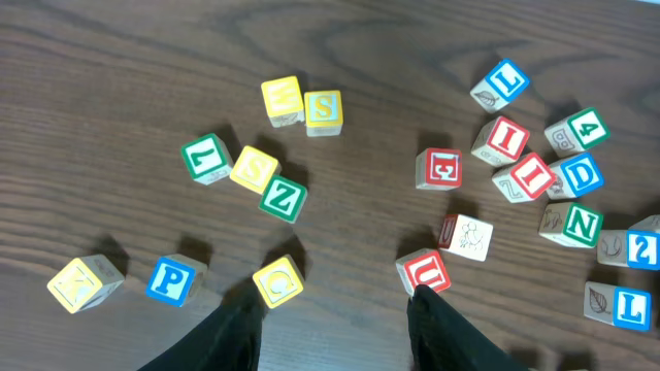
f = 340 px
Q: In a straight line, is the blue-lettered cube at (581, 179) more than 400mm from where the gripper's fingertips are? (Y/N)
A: N
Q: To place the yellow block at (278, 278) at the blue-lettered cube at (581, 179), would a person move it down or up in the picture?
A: up
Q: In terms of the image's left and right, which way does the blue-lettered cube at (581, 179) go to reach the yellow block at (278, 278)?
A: left
